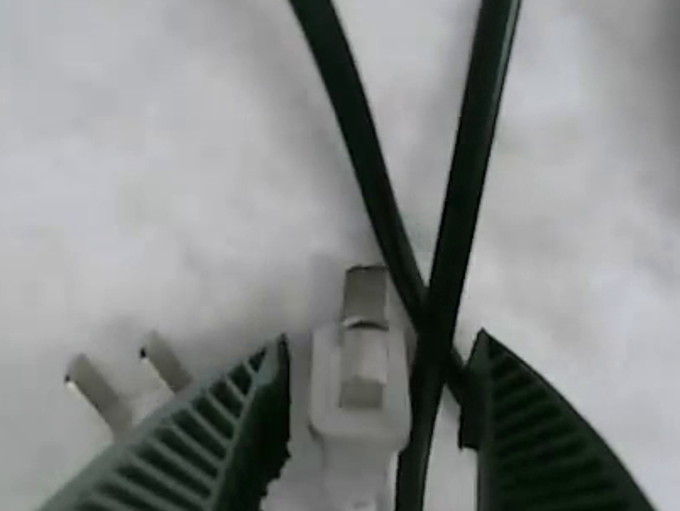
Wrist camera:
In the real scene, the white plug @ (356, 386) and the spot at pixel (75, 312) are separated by 5 centimeters, point to point.
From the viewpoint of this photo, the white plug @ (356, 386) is 11 centimeters away.
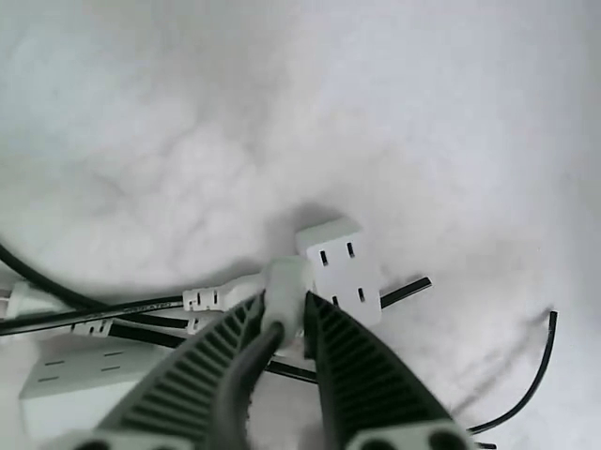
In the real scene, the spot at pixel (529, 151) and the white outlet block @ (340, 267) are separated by 12 centimeters, point to point.
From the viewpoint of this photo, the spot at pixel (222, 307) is 19 centimeters away.
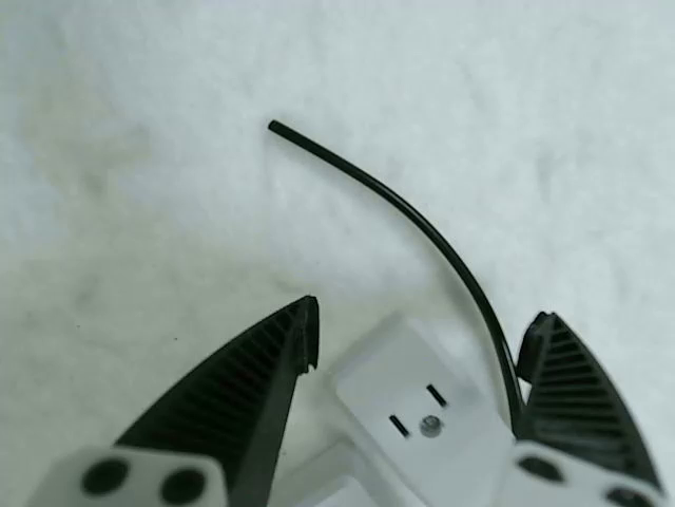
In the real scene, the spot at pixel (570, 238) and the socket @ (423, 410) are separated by 7 centimeters, point to point.
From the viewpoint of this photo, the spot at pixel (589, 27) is 14 centimeters away.
